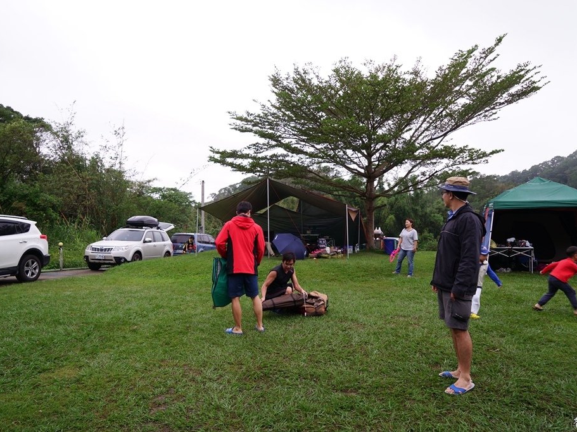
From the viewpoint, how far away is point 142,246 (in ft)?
45.4

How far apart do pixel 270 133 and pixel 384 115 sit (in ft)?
16.3

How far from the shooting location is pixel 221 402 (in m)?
3.11

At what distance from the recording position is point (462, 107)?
17.0m

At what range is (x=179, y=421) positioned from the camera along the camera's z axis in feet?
9.33

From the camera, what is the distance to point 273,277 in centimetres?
584

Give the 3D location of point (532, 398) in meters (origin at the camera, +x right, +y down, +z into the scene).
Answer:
(1.88, 1.41, 3.12)

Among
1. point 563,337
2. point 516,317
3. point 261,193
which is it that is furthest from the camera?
point 261,193

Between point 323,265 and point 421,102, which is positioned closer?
point 323,265

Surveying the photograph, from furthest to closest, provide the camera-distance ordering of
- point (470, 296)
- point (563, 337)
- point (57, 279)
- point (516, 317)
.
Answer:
point (57, 279), point (516, 317), point (563, 337), point (470, 296)

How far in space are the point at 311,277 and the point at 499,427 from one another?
7.64 meters

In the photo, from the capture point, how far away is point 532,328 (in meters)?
5.12

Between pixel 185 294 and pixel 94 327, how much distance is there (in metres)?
2.68

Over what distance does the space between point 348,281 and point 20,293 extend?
22.5 feet

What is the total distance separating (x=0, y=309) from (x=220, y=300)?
3622 mm

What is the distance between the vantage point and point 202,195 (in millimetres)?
23708

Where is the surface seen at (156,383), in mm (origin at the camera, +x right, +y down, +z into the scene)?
(-1124, 1433, 3472)

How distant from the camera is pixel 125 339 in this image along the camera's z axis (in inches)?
185

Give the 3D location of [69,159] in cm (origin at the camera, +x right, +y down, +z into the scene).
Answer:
(-1142, -297, 2120)

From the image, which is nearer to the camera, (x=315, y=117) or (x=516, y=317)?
(x=516, y=317)

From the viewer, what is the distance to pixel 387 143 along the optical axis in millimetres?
16125

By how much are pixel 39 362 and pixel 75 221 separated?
56.1 ft

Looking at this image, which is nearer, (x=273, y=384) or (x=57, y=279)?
(x=273, y=384)
